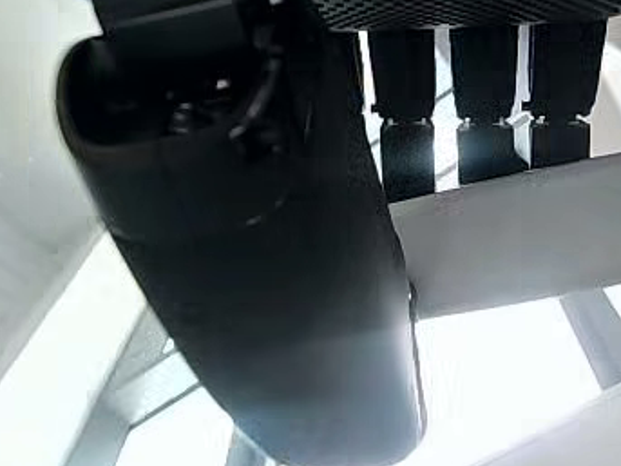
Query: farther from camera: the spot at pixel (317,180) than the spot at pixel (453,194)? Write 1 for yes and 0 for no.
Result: 0
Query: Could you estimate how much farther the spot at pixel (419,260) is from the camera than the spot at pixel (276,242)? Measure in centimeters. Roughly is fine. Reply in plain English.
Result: Around 7 centimeters, I think.
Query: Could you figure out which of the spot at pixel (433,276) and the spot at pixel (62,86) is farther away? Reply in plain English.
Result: the spot at pixel (433,276)
